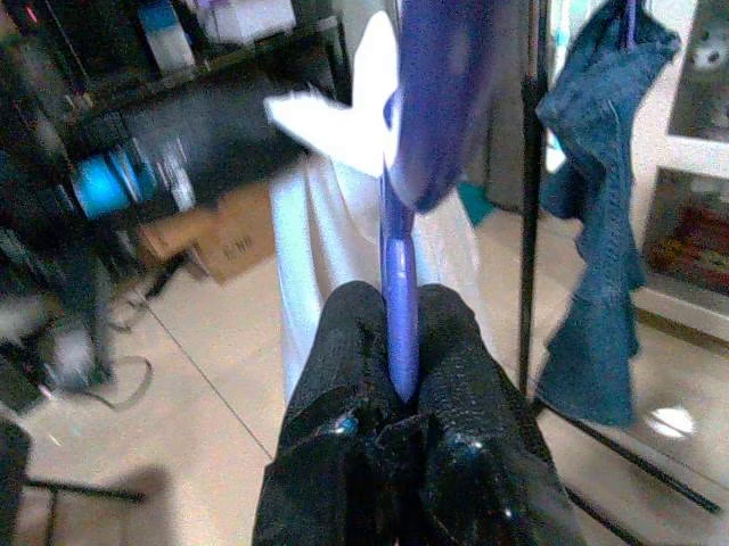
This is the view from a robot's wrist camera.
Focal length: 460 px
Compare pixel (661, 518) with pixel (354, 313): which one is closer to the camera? Pixel (354, 313)
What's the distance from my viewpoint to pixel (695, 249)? Approx. 95.8cm
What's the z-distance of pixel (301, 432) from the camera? Approx. 6.1cm
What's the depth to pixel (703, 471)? Approx. 83.9cm
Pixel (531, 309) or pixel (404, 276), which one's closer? Pixel (404, 276)
